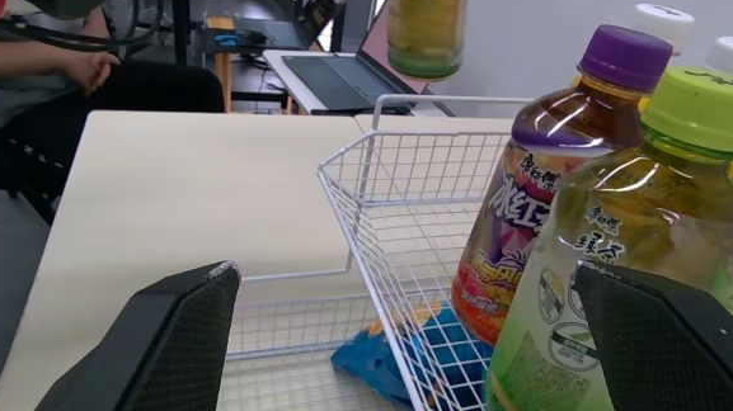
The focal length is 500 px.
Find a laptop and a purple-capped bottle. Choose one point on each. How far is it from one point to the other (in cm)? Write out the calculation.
Laptop: pixel (348, 83), depth: about 131.8 cm
Purple-capped bottle: pixel (586, 121), depth: about 21.8 cm
Difference in the image plane: about 37.8 cm
Depth difference = 131.8 - 21.8 = 110.0 cm
Distance = sqrt(difference in the image plane^2 + depth difference^2) = sqrt(37.8^2 + 110.0^2) = 116.3 cm
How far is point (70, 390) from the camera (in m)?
0.060
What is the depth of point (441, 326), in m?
0.323
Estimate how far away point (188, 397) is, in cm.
7.5
